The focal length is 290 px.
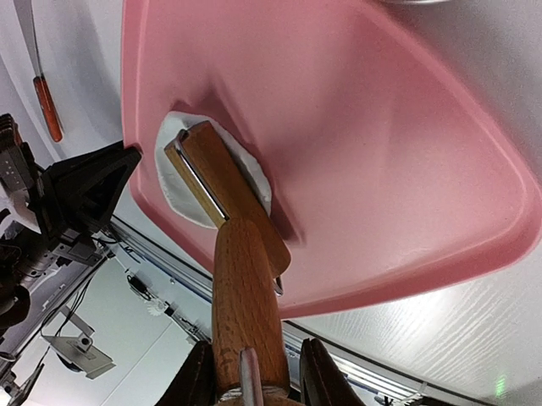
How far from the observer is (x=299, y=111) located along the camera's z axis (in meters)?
0.124

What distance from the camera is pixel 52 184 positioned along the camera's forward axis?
0.199 m

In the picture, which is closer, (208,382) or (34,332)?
(208,382)

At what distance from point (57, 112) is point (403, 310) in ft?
1.597

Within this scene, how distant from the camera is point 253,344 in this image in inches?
3.24

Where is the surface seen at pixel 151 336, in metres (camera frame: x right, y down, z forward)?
(-0.760, 0.888, 1.721)

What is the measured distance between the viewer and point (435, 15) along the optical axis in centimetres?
6.7

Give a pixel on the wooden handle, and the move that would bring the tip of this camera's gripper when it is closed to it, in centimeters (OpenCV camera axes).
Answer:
[246, 304], offset (-0.9, -1.7, 0.2)

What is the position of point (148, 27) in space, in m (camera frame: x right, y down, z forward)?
(-0.066, -0.100, 0.136)

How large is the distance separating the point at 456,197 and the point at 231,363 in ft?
0.350

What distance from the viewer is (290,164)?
0.150m

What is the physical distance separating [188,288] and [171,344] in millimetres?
1667

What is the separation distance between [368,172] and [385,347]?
199 mm

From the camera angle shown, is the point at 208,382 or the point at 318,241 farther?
the point at 318,241

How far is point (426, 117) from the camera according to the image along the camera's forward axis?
9.2 cm

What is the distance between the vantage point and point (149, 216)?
334 millimetres

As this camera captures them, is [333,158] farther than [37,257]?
No

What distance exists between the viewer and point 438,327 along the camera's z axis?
0.171 m
